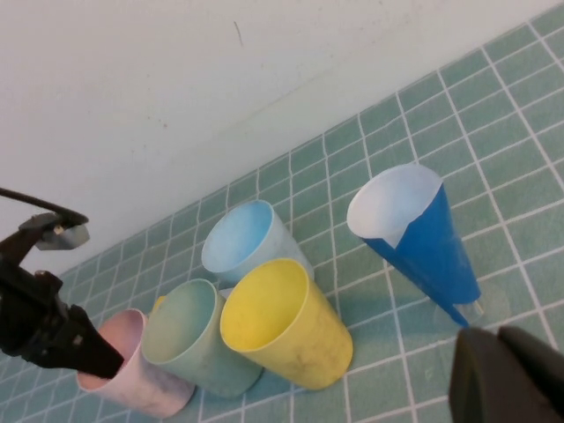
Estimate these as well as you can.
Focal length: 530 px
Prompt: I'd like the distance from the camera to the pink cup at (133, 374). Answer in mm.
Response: 418 mm

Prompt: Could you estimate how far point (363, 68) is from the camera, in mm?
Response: 555 mm

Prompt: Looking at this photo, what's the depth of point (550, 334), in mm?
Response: 320 mm

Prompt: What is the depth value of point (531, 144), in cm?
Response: 41.8 cm

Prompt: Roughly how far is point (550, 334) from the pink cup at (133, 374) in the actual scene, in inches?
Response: 11.7 in

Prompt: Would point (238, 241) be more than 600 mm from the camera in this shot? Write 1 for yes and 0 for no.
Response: 0

